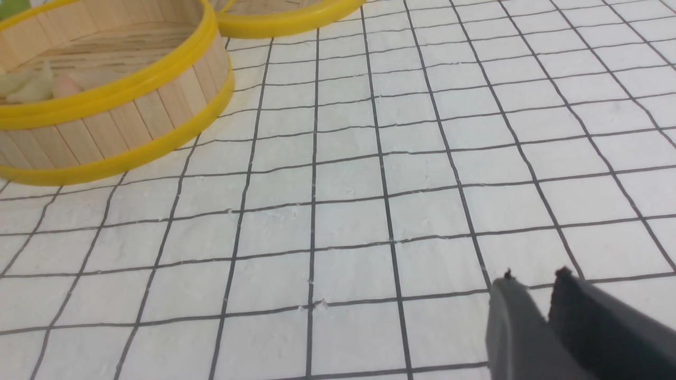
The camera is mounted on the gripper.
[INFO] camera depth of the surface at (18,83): 40.6 cm.
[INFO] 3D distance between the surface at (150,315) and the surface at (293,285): 8.2 cm.
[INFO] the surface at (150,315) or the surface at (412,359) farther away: The surface at (150,315).
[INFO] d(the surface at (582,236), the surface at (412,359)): 12.5 cm.
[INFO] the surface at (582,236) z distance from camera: 27.6 cm.
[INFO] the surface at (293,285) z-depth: 27.5 cm.
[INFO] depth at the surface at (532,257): 27.0 cm.
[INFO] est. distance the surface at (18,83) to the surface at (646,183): 48.4 cm.
